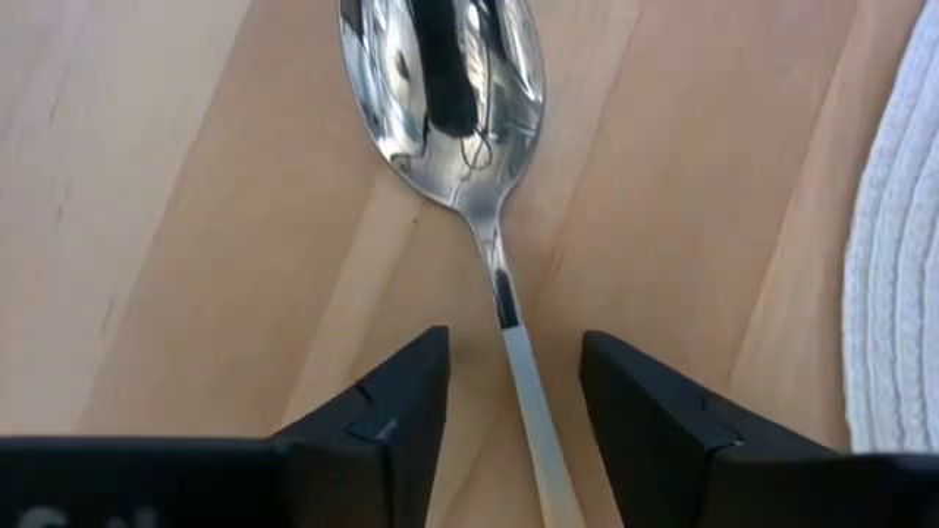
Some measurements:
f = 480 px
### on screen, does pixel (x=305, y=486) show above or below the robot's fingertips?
In the picture, pixel (x=305, y=486) is below the robot's fingertips.

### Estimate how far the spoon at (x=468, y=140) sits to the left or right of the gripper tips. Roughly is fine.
That's 0.01m left.

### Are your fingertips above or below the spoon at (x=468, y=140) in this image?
In the image, the fingertips are below the spoon at (x=468, y=140).

